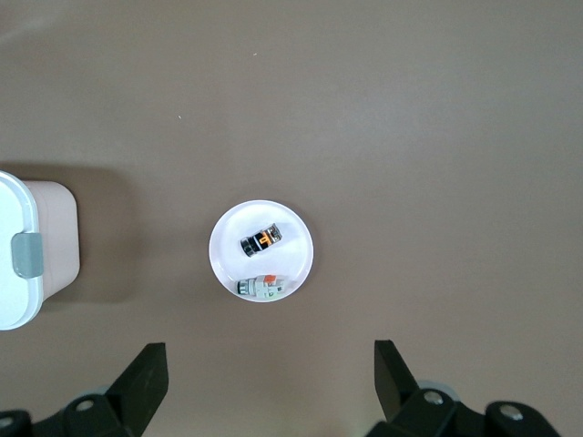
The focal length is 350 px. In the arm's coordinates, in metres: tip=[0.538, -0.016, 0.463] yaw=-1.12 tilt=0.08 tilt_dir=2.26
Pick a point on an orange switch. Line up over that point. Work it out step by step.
Orange switch: at (261, 240)
Going straight down, the gripper lands at: (304, 218)
Error right in the picture ~ -0.071 m
Error up in the picture ~ -0.034 m
Picture right, in the arm's axes = (cos(yaw), sin(yaw)) = (cos(-1.12), sin(-1.12)) = (0.436, -0.900)
Picture up, in the arm's axes = (-sin(yaw), cos(yaw)) = (0.900, 0.436)
Move = error right * picture right + error up * picture up = -0.071 * (0.436, -0.900) + (-0.034) * (0.900, 0.436) = (-0.062, 0.049) m
Target = tip + move = (0.538, -0.016) + (-0.062, 0.049) = (0.476, 0.033) m
Length of the move = sqrt((-0.062)**2 + 0.049**2) = 0.079 m
Lined up already (within 0.02 m)? 0.079 >= 0.02, so no
